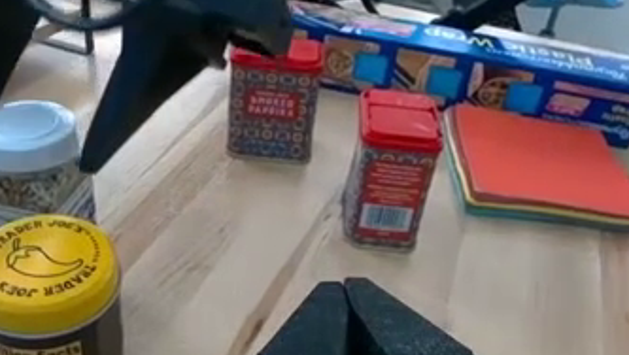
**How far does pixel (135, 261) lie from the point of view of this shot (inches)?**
approx. 14.1 inches

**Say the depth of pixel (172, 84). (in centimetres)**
approx. 27.6 centimetres

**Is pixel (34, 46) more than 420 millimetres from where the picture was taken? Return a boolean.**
true

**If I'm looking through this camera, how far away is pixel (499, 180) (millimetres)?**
approx. 455 millimetres

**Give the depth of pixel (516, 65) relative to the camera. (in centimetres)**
approx. 53.5 centimetres

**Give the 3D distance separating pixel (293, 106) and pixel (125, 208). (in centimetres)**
approx. 13.8 centimetres

